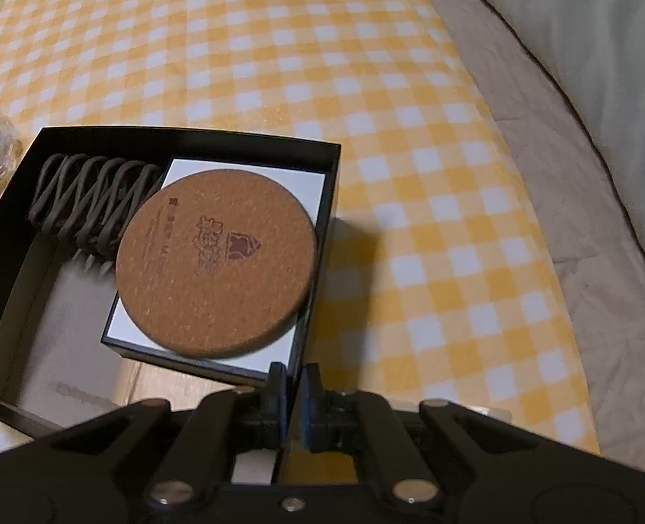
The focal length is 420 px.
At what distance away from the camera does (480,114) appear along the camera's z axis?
0.991 ft

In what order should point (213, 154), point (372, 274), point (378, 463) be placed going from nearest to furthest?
point (378, 463) < point (213, 154) < point (372, 274)

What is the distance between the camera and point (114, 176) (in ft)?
0.76

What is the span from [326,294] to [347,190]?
0.243 ft

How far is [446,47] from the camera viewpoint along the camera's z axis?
1.123ft

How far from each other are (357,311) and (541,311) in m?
0.12

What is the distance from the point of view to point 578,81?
0.941ft

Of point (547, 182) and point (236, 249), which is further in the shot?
point (547, 182)

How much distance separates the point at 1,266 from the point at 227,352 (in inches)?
6.43

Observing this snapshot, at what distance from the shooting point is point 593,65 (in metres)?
0.27

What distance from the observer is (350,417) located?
0.299 feet

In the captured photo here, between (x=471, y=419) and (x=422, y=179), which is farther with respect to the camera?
(x=422, y=179)

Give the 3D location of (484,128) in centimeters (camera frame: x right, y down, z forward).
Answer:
(12.9, -10.5, 29.7)

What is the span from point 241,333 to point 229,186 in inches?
3.08

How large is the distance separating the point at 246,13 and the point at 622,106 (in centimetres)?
34.9

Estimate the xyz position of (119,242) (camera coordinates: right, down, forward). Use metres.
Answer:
(-0.113, -0.011, 0.210)

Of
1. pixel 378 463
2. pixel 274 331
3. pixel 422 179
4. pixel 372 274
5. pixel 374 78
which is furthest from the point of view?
pixel 374 78

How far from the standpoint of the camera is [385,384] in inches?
8.66

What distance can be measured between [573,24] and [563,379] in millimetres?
298

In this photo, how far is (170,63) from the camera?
321 mm

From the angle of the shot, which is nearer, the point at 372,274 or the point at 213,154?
the point at 213,154

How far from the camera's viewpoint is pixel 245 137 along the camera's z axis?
8.31 inches

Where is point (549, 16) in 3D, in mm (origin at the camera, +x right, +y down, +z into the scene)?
(215, -227, 291)
